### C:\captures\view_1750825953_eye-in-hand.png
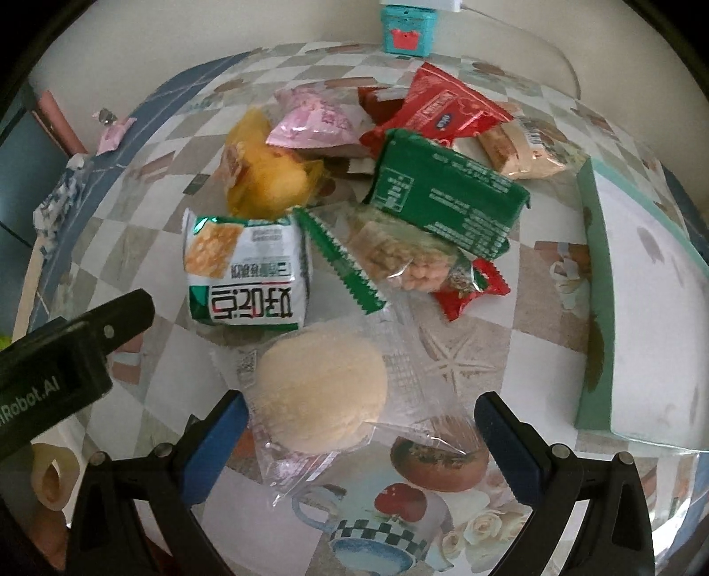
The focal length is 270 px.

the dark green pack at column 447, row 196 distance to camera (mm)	109
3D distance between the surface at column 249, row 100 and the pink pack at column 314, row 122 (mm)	193
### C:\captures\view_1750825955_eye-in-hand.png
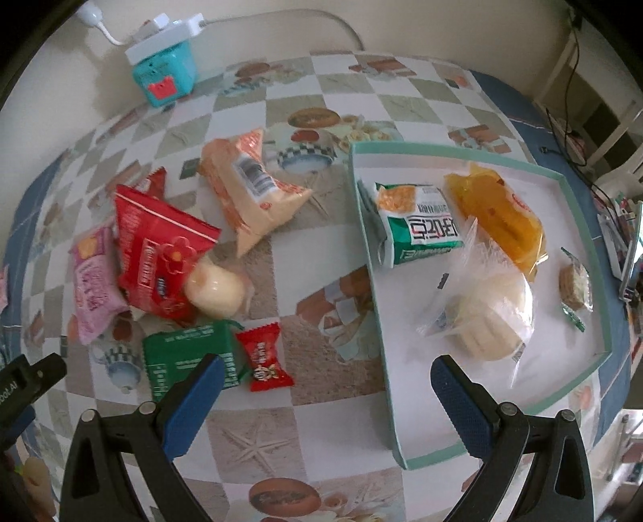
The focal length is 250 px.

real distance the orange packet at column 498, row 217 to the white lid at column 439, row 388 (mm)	135
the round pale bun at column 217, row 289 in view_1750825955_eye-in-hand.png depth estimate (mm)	134
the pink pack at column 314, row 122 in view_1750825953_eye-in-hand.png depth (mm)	138
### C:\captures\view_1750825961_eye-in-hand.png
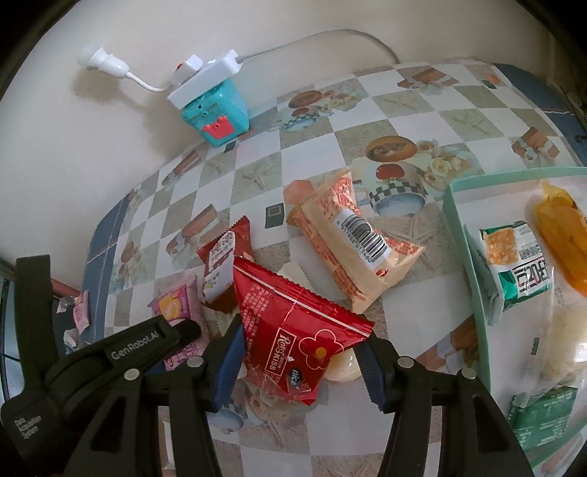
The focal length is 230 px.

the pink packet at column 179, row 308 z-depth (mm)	175
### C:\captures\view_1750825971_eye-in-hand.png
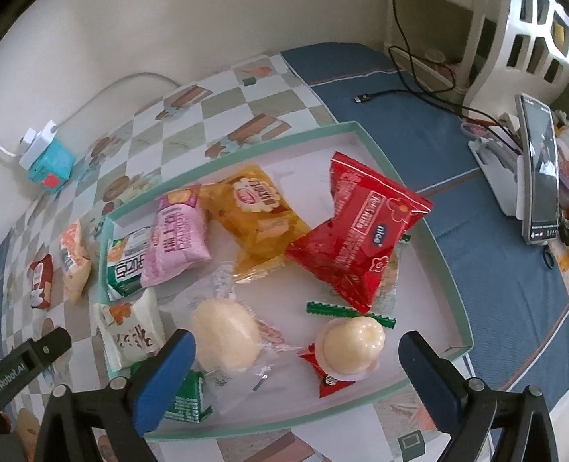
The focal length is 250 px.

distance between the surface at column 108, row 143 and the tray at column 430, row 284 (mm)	527
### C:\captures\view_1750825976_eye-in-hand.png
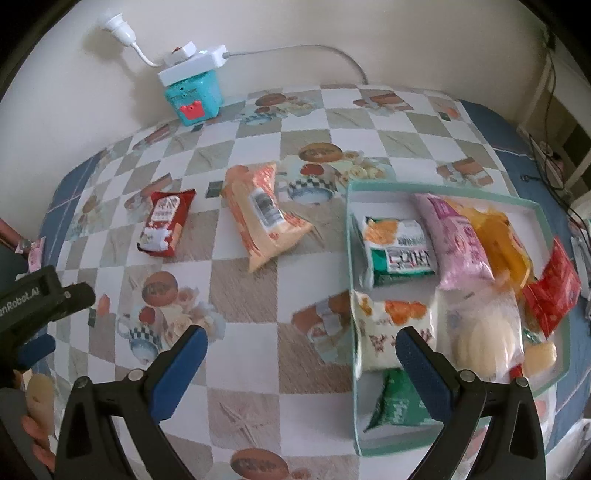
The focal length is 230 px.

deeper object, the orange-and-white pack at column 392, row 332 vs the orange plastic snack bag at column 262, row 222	orange plastic snack bag
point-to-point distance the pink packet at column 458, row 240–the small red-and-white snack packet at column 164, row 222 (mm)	275
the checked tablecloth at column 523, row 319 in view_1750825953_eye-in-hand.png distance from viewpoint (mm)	137
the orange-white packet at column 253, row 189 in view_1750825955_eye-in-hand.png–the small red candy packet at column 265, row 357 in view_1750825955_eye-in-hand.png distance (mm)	105
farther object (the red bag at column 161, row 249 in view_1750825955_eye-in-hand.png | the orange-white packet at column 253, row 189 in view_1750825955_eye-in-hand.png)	orange-white packet
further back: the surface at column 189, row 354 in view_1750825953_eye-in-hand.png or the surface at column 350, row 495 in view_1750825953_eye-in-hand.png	surface at column 189, row 354 in view_1750825953_eye-in-hand.png
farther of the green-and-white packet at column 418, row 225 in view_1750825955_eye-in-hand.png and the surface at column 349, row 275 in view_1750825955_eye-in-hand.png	surface at column 349, row 275 in view_1750825955_eye-in-hand.png
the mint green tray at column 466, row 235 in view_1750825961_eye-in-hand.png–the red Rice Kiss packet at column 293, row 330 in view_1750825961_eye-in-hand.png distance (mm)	123
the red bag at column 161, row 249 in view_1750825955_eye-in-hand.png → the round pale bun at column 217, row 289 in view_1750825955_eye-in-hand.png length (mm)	41
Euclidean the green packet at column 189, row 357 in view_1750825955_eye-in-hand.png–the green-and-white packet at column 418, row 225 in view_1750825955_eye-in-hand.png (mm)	163
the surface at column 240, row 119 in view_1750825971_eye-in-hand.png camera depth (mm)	292
